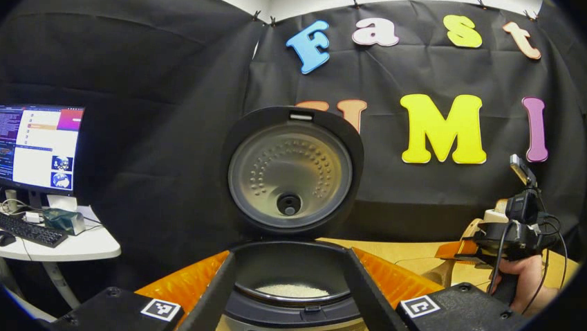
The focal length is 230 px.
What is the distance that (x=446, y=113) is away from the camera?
0.645 m

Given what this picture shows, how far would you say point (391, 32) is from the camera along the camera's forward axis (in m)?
0.773

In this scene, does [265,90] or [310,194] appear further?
[265,90]

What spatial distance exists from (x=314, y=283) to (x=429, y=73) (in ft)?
2.925

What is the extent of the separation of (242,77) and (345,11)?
2.368 ft

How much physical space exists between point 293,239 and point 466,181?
2.175ft

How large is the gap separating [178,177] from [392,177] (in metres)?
0.854

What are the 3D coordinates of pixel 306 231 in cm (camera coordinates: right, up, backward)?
(2.2, -12.8, -35.8)

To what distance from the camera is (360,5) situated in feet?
2.818

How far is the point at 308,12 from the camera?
1.055 m

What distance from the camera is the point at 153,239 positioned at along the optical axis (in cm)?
75.3

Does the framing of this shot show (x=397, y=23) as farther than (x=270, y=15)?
No

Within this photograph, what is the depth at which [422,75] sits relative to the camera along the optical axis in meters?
0.696

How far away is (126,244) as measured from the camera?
66.0cm

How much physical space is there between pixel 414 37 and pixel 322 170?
2.955 feet

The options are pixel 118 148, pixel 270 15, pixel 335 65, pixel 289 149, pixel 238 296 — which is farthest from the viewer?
pixel 270 15

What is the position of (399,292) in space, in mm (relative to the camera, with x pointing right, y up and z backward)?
(50, -68, -79)

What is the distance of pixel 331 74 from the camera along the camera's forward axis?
0.907m

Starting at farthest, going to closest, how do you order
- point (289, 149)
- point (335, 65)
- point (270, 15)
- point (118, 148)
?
point (270, 15) > point (335, 65) > point (118, 148) > point (289, 149)

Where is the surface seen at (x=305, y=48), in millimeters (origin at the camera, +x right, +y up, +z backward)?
(62, 683, -991)

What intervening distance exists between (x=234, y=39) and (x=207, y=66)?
28.6 cm

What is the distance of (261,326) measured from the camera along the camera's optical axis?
142mm

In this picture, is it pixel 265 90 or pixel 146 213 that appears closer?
pixel 146 213
